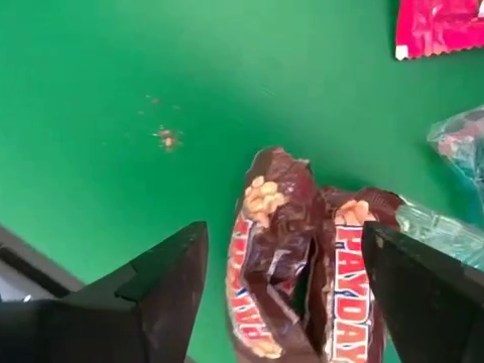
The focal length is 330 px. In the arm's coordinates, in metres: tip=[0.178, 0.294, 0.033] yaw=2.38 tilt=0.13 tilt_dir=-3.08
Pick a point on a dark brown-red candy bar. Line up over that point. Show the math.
Dark brown-red candy bar: at (280, 206)
Where the gripper would land: (287, 228)
Error right in the image ≈ -0.002 m
Error up in the image ≈ 0.008 m
Image right, in the arm's axes = (cos(yaw), sin(yaw)) = (cos(2.38), sin(2.38)) = (-0.724, 0.690)
Image up, in the arm's axes = (-sin(yaw), cos(yaw)) = (-0.690, -0.724)
Move = error right × image right + error up × image up = -0.002 × (-0.724, 0.690) + 0.008 × (-0.690, -0.724) = (-0.004, -0.007) m
Target = tip + move = (0.178, 0.294) + (-0.004, -0.007) = (0.174, 0.287) m
Length of the move = √((-0.004)² + (-0.007)²) = 0.008 m
Lined up before the move (within 0.02 m)? 0.008 < 0.02, so yes
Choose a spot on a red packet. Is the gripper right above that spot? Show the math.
Red packet: at (444, 25)
Where the gripper would land: (287, 228)
Error right in the image ≈ 0.068 m
Error up in the image ≈ 0.073 m
Image right, in the arm's axes = (cos(yaw), sin(yaw)) = (cos(2.38), sin(2.38)) = (-0.724, 0.690)
Image up, in the arm's axes = (-sin(yaw), cos(yaw)) = (-0.690, -0.724)
Move = error right × image right + error up × image up = 0.068 × (-0.724, 0.690) + 0.073 × (-0.690, -0.724) = (-0.100, -0.006) m
Target = tip + move = (0.178, 0.294) + (-0.100, -0.006) = (0.078, 0.288) m
Length of the move = √((-0.100)² + (-0.006)²) = 0.100 m
Lined up (within 0.02 m)? 0.100 ≥ 0.02, so no
